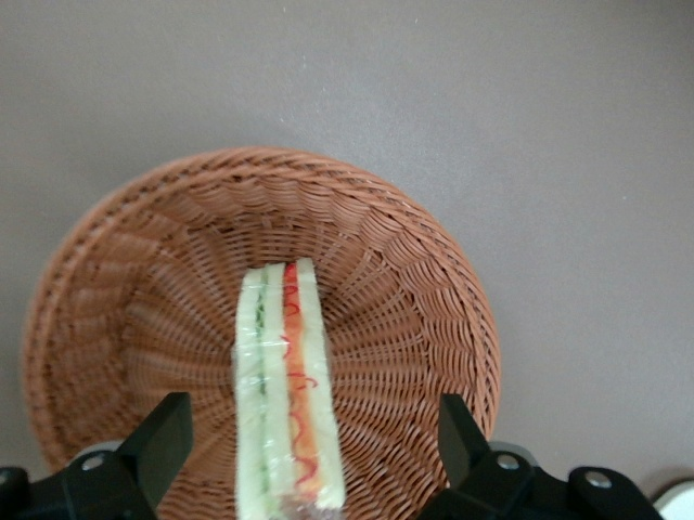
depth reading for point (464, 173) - 11.5 inches
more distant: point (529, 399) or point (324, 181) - point (529, 399)
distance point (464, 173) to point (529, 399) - 7.2 inches
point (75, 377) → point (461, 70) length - 12.9 inches
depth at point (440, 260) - 9.7 inches
